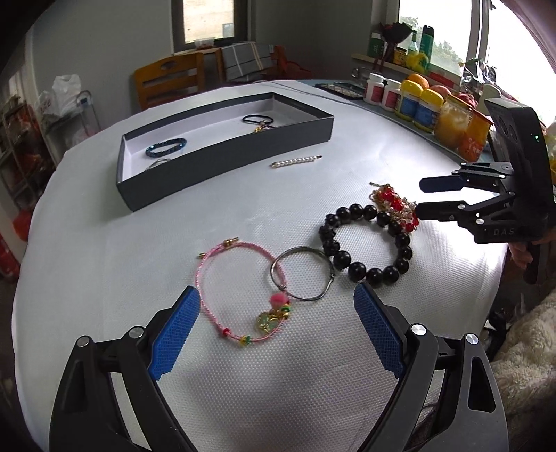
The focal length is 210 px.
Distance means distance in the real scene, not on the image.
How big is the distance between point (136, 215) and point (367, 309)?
22.8 cm

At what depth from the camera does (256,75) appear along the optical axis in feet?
3.327

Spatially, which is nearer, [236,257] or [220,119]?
[236,257]

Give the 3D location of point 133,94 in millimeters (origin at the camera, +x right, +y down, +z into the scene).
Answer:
(-840, -789, 840)

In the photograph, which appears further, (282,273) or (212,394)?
(282,273)

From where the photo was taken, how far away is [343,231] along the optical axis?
18.5cm

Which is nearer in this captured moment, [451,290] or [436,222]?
[451,290]

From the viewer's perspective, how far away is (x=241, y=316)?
135 millimetres

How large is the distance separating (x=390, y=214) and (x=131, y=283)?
24.6cm

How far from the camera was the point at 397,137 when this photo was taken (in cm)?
34.3

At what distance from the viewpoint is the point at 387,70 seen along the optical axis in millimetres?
707

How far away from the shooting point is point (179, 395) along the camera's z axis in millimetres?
95

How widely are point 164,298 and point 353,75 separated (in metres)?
0.957

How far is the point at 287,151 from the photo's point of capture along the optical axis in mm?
272

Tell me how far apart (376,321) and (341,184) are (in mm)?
176

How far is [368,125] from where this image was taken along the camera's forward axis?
366 millimetres

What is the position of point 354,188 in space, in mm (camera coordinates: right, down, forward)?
(86, -46, 226)
